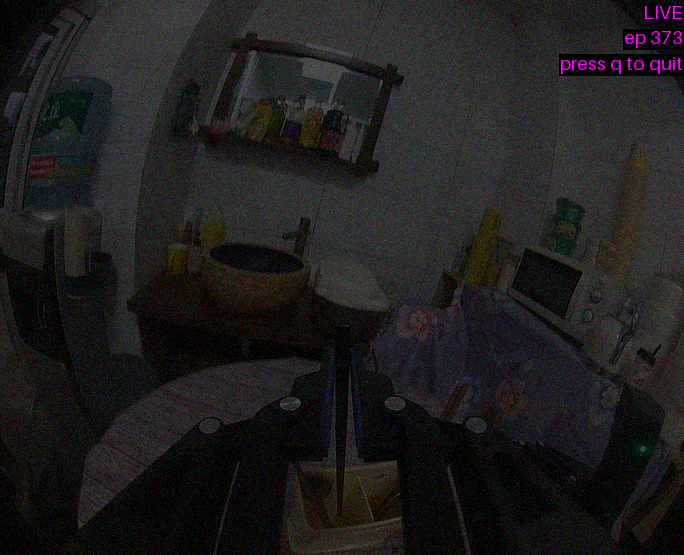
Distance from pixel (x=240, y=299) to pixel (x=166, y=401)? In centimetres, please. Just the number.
40.1
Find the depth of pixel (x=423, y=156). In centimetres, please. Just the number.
108.5
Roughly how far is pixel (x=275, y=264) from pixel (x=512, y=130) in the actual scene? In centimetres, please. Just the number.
145.4
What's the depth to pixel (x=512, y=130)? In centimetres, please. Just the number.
104.9
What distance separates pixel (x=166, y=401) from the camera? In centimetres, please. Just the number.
36.8
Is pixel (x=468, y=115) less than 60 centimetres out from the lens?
Nope
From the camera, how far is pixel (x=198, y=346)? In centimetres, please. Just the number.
92.4
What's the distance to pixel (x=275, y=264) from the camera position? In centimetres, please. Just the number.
99.6
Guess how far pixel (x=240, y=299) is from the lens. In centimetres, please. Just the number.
72.8
